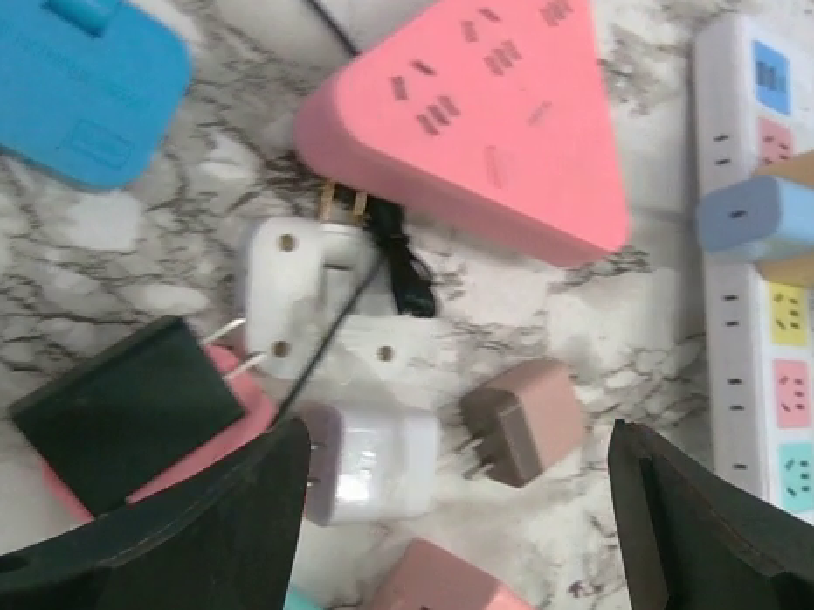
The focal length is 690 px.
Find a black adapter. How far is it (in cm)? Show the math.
Pixel: (130, 411)
Edges: (91, 359), (165, 467)
Size in the image = sqrt((165 - 91)^2 + (467 - 359)^2) = 131 px
Actual size ≈ 3.5 cm
Depth = focal length * actual size / size in the image = 690 * 3.5 / 131 = 18.4 cm
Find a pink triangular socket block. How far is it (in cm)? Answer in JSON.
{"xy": [472, 119], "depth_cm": 23.6}
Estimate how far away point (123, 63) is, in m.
0.197
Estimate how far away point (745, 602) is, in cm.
7.7
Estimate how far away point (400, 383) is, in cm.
27.9
